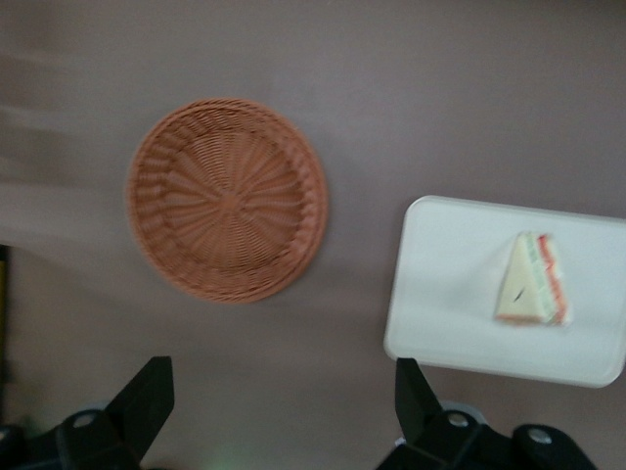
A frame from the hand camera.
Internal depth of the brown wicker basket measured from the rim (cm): 4.4
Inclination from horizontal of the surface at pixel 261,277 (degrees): 49
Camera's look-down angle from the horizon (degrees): 81
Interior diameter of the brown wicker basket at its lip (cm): 27.5
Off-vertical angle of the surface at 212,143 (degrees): 89
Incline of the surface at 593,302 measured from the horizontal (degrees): 0
